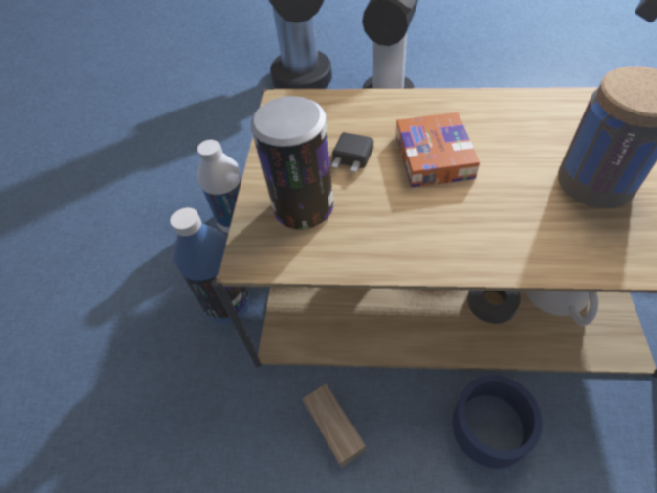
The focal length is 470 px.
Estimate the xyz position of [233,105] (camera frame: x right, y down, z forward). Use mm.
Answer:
(-194, -288, 961)

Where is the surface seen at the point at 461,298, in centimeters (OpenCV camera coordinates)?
(18.8, 7.4, 64.9)

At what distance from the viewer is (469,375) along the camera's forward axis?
591mm

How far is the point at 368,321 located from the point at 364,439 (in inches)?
6.05

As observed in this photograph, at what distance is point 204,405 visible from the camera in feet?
1.960

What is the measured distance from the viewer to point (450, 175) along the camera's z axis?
505 millimetres

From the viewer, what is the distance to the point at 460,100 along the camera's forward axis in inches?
23.55

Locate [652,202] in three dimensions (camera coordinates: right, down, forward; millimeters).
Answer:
(341, -46, 476)

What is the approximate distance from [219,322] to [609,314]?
537 mm

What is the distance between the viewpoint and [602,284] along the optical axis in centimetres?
42.4

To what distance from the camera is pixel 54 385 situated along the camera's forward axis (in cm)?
63.0

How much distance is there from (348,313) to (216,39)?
2.622 ft

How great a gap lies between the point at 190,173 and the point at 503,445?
2.164 feet

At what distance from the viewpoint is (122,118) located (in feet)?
3.146

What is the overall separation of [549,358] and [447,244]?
0.253 meters

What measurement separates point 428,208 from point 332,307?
23.0cm

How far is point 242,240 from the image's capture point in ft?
1.603

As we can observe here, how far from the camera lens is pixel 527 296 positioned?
0.642 m
